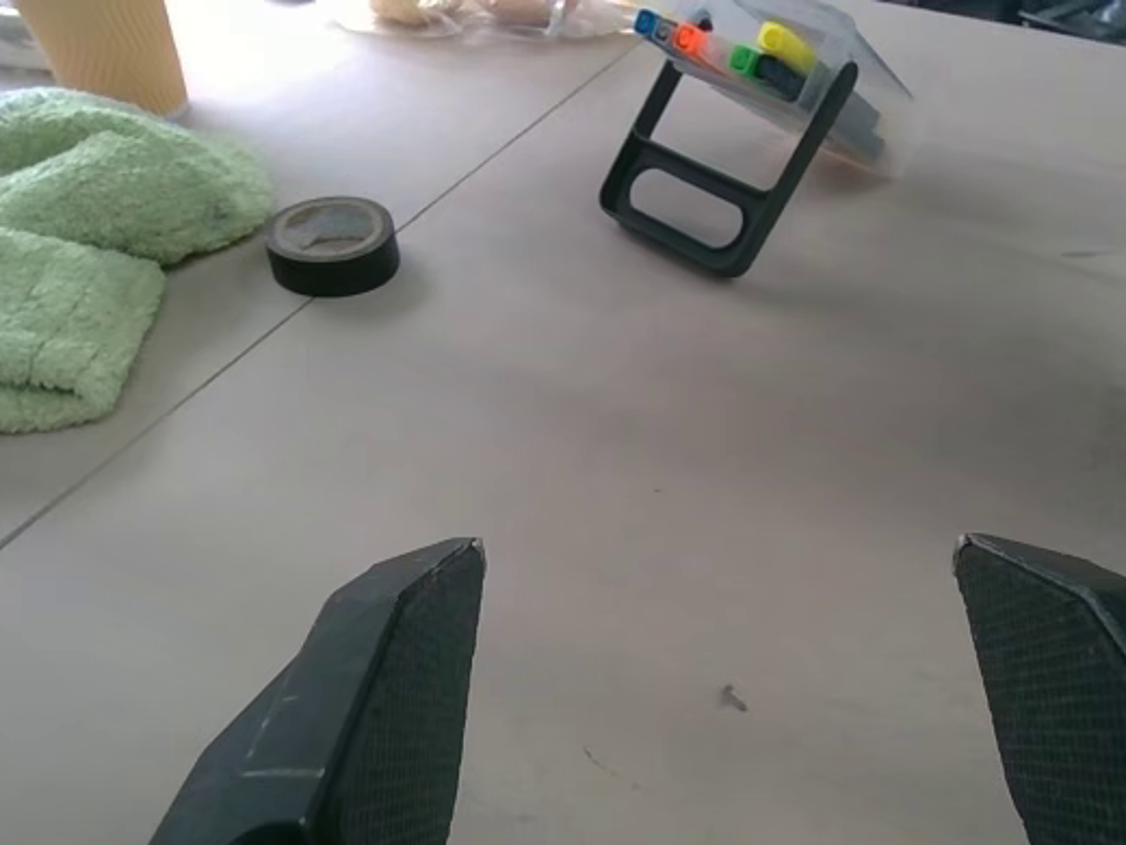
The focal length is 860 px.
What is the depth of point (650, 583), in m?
0.24
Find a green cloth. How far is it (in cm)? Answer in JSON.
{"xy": [89, 193], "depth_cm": 30.2}
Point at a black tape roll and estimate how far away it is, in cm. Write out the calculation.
Location: (330, 248)
Opposite edges: (267, 247), (397, 247)
Apparent size = 397 - 267 = 130 px
Real size ≈ 4.8 cm
Distance from the camera = focal length * real size / apparent size = 860 * 4.8 / 130 = 31.8 cm
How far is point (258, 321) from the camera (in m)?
0.32
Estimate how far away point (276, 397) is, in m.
0.29
